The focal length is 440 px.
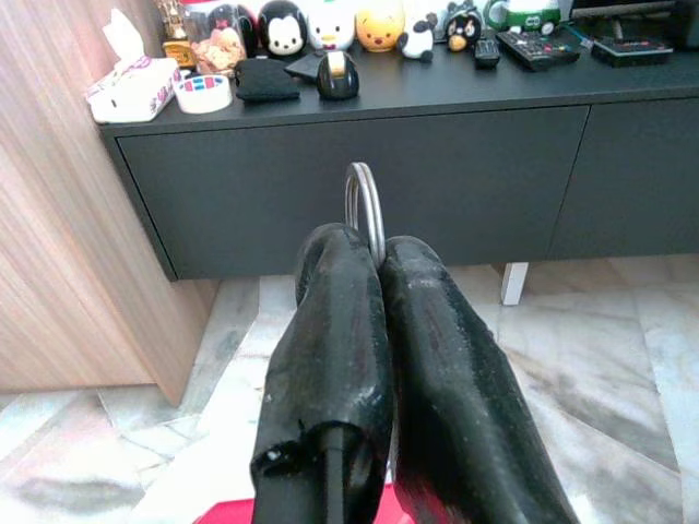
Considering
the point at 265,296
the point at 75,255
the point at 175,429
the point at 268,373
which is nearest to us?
the point at 268,373

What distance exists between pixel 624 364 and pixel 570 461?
10.73 inches

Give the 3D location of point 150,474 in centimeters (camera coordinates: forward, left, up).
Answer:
(84.6, 36.6, -42.8)

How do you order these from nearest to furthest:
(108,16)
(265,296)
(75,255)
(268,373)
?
(268,373)
(75,255)
(108,16)
(265,296)

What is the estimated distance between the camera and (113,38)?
0.710 m

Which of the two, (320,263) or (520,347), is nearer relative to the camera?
(320,263)

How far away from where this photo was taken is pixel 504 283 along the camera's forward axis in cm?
106.8

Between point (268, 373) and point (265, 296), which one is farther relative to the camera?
point (265, 296)

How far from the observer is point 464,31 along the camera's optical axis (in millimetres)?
886

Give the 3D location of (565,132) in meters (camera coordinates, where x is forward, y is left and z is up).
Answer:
(0.721, -0.377, 0.202)

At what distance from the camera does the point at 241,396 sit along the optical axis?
961 millimetres

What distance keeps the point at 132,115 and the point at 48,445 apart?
70.6 centimetres

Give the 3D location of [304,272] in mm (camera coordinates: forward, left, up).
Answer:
(85, 7, -4)

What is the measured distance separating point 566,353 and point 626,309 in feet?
0.714

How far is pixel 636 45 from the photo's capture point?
2.557 feet

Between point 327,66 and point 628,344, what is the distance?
88.2 centimetres

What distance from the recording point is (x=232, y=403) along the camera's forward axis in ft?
3.121

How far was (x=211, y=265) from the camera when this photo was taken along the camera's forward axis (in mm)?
914

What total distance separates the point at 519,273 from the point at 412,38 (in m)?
0.569

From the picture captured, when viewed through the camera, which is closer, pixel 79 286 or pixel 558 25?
pixel 79 286

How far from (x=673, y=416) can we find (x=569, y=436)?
0.211 m

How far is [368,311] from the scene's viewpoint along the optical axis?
0.203 ft

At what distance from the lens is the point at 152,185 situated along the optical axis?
0.793 metres
